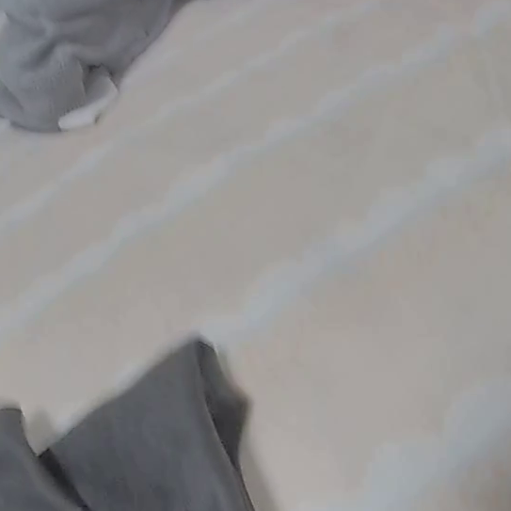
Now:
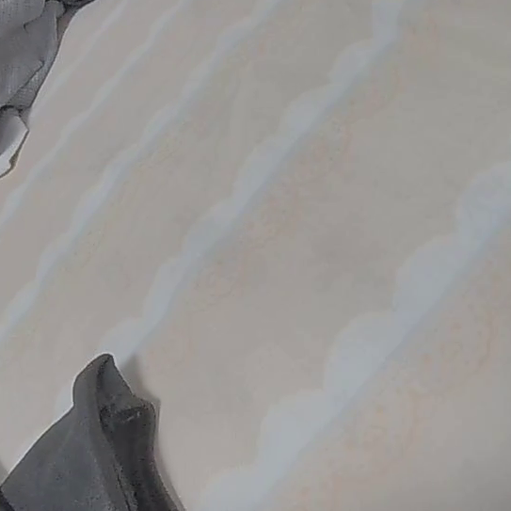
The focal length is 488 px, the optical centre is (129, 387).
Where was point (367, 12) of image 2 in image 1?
out of view
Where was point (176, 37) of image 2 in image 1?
[311, 55]
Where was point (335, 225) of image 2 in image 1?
[471, 284]
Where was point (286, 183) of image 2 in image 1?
[424, 230]
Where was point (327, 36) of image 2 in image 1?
[476, 108]
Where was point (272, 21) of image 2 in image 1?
[420, 75]
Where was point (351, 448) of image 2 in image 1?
[463, 499]
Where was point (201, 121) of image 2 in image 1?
[335, 143]
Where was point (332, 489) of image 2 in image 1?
out of view
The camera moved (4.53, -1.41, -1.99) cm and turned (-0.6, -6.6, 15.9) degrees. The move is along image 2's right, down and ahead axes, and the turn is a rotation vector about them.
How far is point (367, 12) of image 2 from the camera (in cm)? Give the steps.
Same point in image 1: out of view, so can't triangulate
Depth by eye ≈ 15.3 cm
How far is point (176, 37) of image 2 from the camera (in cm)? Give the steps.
Same point in image 1: (311, 55)
Lens distortion: too large to triangulate
Depth by eye ≈ 23.6 cm
